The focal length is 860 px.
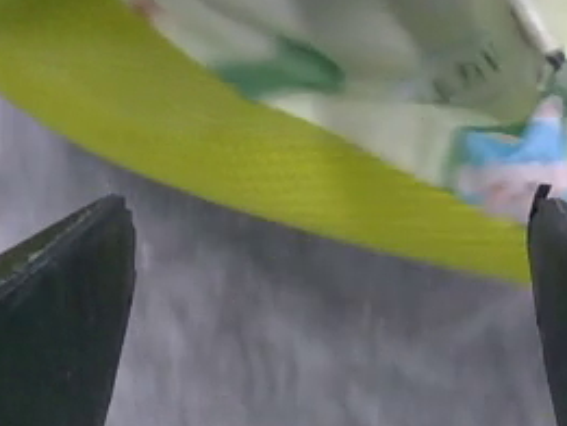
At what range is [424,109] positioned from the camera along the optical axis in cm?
23.5

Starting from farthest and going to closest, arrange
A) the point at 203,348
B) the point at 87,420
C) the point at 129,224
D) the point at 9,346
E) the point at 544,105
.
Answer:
the point at 203,348, the point at 544,105, the point at 129,224, the point at 87,420, the point at 9,346

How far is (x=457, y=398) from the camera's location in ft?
1.480

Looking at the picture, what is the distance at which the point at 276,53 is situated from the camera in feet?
0.925

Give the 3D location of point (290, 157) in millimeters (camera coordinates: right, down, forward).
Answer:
(2, -17, 253)

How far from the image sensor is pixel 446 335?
0.459 metres

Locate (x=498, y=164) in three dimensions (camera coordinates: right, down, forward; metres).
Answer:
(0.053, -0.012, 0.208)

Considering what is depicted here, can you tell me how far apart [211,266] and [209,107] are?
0.199 m

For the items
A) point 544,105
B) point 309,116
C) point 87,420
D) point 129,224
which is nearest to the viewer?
point 87,420

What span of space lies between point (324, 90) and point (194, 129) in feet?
0.145

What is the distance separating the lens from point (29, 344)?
0.108 m

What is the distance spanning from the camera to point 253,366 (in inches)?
17.93

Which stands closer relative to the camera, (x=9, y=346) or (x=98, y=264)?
(x=9, y=346)

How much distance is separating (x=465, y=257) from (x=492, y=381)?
250mm

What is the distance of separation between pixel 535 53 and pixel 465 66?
35mm

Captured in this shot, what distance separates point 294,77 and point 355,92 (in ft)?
0.082

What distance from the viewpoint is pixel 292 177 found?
251mm

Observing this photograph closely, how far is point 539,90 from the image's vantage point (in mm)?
212

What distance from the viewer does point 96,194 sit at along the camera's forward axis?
1.572ft

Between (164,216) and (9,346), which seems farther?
(164,216)

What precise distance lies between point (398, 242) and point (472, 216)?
25 millimetres

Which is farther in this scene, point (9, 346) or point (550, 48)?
point (550, 48)

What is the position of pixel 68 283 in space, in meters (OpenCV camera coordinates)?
(-0.029, 0.009, 0.120)
